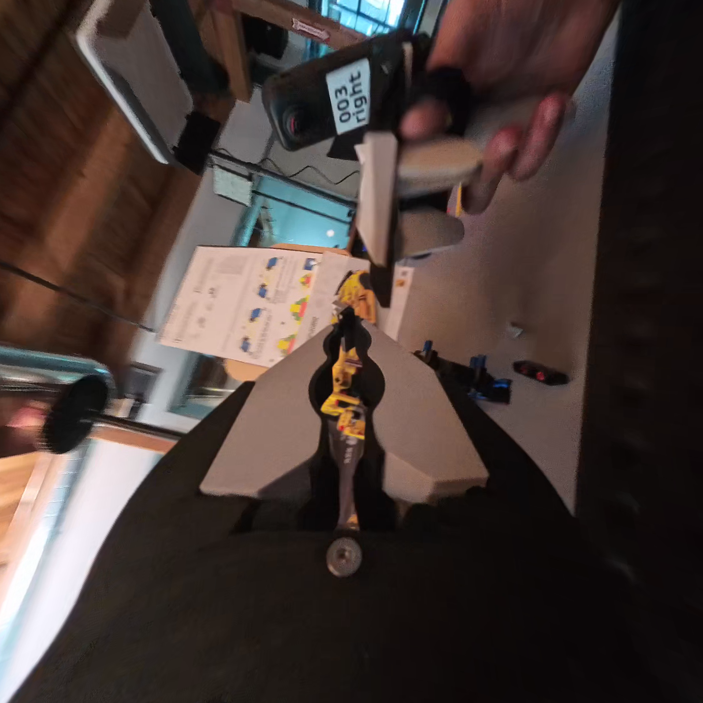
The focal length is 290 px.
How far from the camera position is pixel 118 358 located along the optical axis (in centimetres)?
360.5

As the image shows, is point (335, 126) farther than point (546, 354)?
Yes

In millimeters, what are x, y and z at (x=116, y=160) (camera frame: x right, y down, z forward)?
(-2206, -1794, 2765)

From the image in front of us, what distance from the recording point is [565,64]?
6.56 inches

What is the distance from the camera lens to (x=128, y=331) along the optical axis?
11.950ft

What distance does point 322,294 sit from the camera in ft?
1.981

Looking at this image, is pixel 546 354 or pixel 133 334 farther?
pixel 133 334

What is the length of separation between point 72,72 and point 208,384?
11.125 ft

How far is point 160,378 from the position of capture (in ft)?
12.341

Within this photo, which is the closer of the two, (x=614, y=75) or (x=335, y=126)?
(x=614, y=75)

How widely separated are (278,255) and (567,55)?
0.617m

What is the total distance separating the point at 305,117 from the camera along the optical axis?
0.705ft

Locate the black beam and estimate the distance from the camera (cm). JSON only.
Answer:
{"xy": [382, 281], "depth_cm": 17.7}

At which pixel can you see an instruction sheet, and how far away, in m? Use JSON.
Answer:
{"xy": [247, 304], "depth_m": 0.689}

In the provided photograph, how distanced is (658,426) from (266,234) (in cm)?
533.5

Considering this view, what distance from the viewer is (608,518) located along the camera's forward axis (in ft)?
0.359

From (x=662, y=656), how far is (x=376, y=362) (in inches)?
4.63

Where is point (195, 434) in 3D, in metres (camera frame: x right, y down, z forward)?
(-0.040, 0.021, 0.076)

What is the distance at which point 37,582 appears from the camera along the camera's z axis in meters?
2.947
